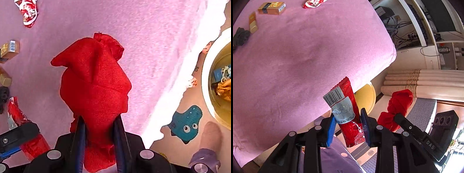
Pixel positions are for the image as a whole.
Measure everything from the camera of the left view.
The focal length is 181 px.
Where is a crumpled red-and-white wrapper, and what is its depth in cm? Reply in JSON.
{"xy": [27, 9], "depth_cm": 41.8}
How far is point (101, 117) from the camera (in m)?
0.11
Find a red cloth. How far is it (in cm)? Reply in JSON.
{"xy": [95, 83], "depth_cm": 10.7}
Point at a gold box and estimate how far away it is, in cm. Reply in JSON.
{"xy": [8, 51], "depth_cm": 46.2}
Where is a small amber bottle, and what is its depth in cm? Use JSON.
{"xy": [2, 75], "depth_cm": 50.7}
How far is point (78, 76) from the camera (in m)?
0.11
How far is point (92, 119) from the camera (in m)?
0.11
